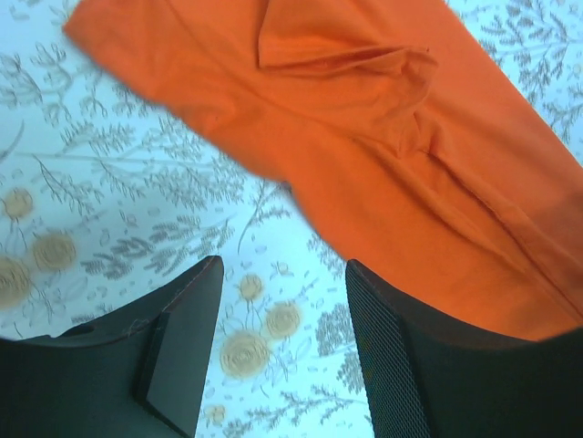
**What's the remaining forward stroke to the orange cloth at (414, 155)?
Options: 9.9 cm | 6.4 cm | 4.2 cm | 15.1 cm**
15.1 cm

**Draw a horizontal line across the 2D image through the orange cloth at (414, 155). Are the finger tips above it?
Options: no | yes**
no

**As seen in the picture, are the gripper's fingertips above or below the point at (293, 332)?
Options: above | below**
above

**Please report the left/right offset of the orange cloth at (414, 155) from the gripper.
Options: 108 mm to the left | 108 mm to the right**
108 mm to the right

